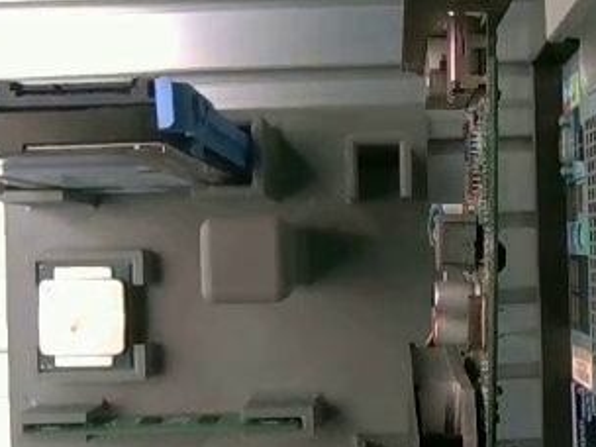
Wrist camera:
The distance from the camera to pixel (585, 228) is 34.2 centimetres.
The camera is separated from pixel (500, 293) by 39.6 centimetres.
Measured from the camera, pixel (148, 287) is 41.2 centimetres away.
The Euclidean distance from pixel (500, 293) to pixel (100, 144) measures 22.5 centimetres.
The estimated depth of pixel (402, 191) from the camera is 36.1 centimetres.
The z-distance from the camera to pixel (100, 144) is 26.1 centimetres.
